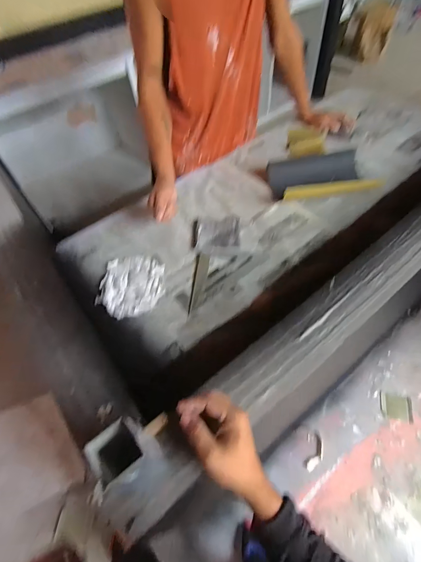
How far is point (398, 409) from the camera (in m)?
1.333
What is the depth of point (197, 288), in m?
0.718
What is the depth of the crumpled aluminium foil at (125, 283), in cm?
72.4
